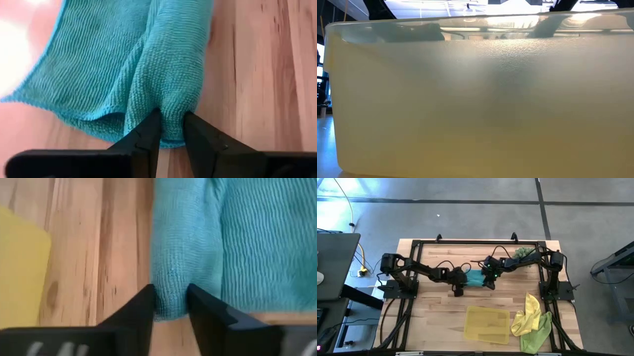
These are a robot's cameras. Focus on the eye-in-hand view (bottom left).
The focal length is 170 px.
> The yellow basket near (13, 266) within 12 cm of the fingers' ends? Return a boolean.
False
